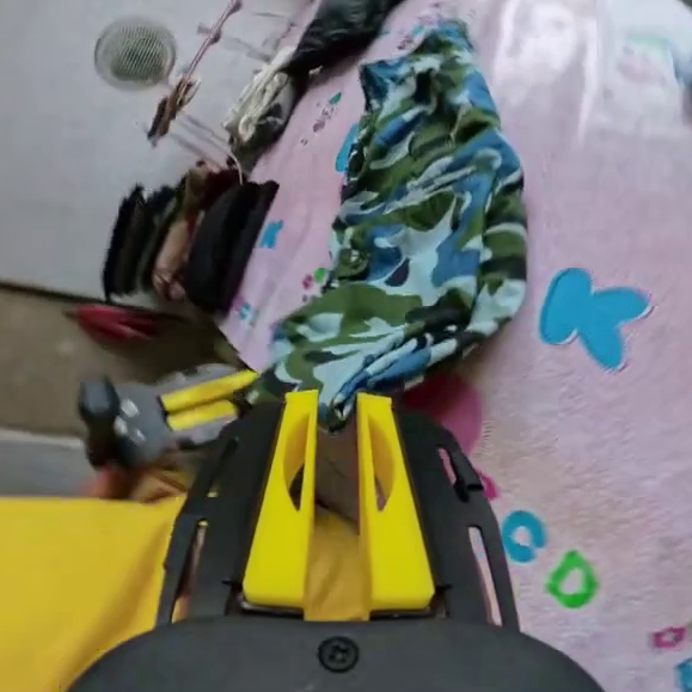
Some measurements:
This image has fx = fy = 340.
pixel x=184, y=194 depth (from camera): 1.103 metres
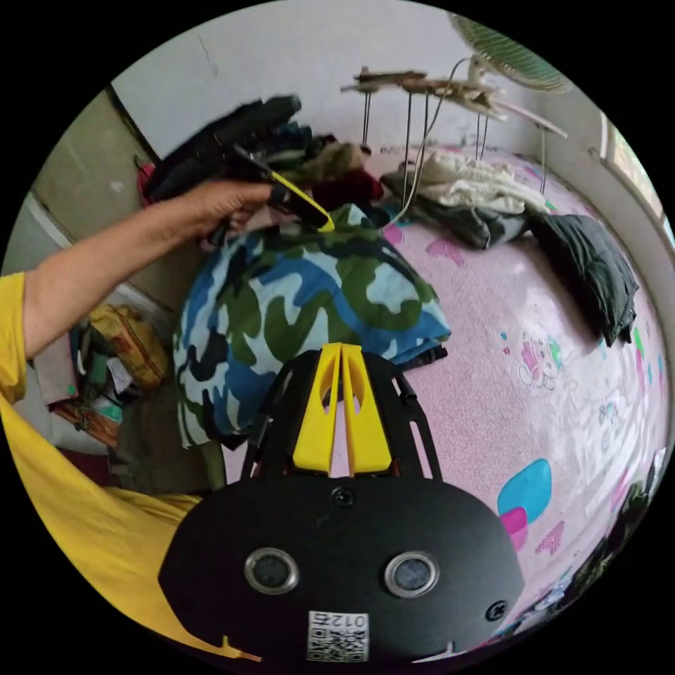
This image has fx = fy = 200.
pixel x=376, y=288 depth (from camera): 0.218 metres
